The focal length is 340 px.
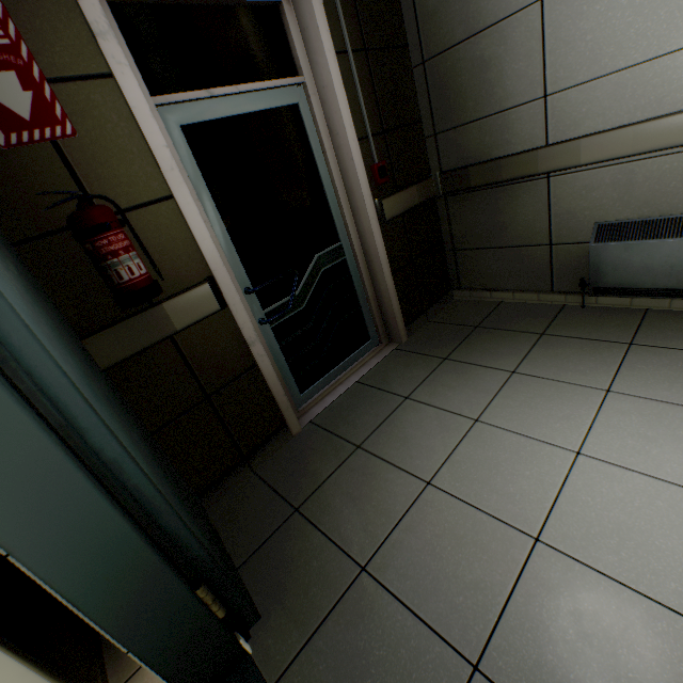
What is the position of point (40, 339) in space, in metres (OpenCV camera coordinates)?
(-0.72, 0.00, 0.81)

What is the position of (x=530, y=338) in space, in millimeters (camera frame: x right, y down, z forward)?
(1378, -19, 2484)

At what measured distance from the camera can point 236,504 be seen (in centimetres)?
198

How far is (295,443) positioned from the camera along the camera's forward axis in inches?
90.0

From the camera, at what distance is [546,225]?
8.39 feet

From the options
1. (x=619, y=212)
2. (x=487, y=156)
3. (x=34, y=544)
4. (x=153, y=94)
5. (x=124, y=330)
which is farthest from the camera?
(x=487, y=156)

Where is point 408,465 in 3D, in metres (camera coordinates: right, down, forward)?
(0.36, 0.67, 1.84)

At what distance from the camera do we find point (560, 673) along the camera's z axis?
1.01m

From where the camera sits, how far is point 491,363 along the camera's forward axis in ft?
7.80

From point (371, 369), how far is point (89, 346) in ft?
6.17

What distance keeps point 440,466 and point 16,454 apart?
165cm

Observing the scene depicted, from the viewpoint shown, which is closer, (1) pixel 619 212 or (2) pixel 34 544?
(2) pixel 34 544

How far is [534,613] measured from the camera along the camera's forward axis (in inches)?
45.3

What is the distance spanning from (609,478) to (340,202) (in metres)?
2.24

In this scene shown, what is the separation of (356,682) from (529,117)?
3.13m

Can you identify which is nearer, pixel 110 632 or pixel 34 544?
pixel 34 544

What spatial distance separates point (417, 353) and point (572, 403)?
1144 millimetres

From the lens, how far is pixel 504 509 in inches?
58.3

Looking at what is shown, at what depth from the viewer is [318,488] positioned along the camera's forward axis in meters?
1.90

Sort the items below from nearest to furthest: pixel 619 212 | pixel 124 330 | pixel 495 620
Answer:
1. pixel 495 620
2. pixel 124 330
3. pixel 619 212

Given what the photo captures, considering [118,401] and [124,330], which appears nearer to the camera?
[118,401]

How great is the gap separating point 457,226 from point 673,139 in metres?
1.43

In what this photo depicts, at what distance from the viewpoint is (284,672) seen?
1.22 meters
